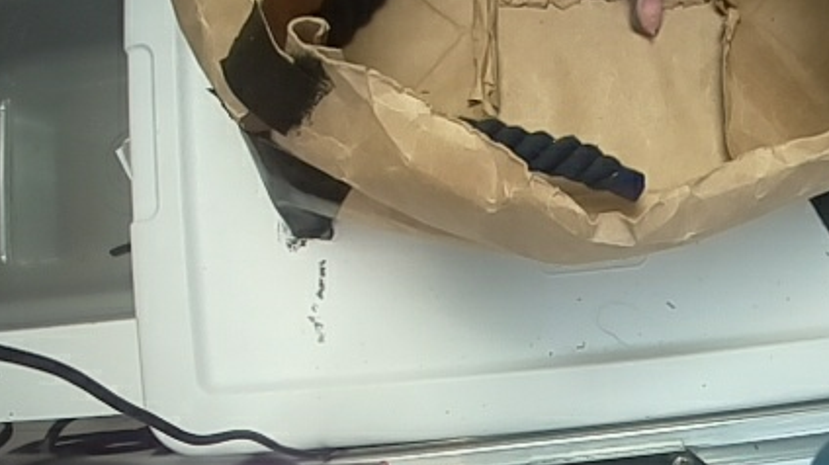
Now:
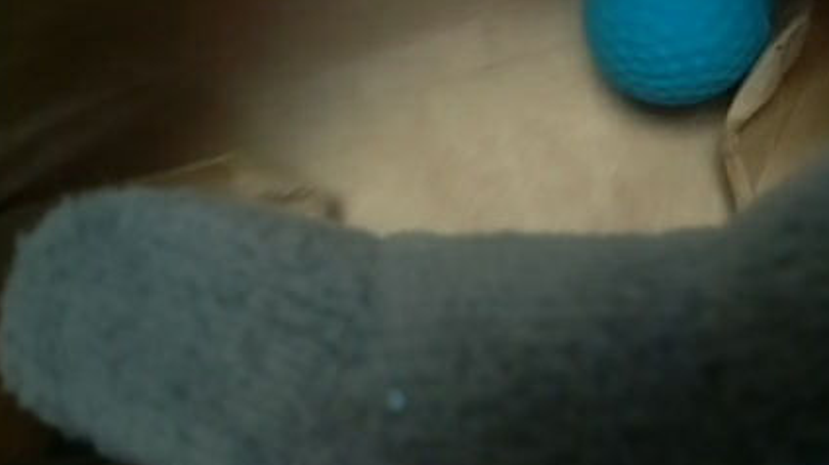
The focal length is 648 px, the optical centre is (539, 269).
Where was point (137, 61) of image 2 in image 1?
out of view
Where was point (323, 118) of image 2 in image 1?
out of view
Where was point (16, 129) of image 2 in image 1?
out of view
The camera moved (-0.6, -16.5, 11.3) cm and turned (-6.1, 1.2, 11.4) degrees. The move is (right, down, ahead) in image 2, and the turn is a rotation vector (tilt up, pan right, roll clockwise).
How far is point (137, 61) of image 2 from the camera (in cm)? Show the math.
Match in image 1: out of view, so can't triangulate
Depth ≈ 14.4 cm
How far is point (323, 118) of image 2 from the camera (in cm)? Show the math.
Match in image 1: out of view, so can't triangulate
Depth ≈ 15.9 cm
